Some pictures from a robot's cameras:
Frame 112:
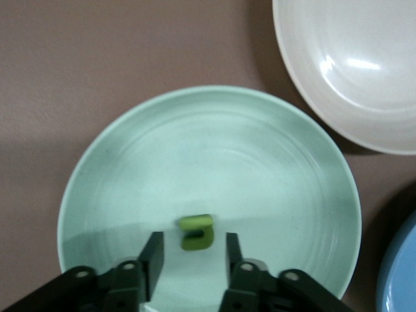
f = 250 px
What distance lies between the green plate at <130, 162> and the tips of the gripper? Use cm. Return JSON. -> {"answer_cm": 7.4}
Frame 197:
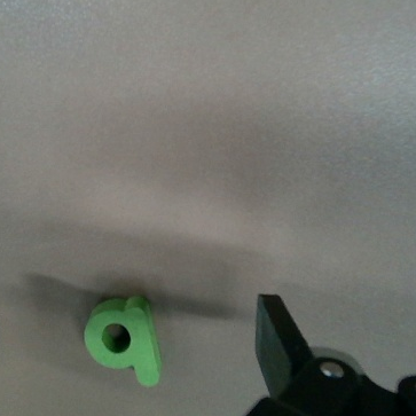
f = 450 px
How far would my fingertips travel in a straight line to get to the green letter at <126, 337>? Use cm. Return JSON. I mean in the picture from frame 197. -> {"answer_cm": 0.9}
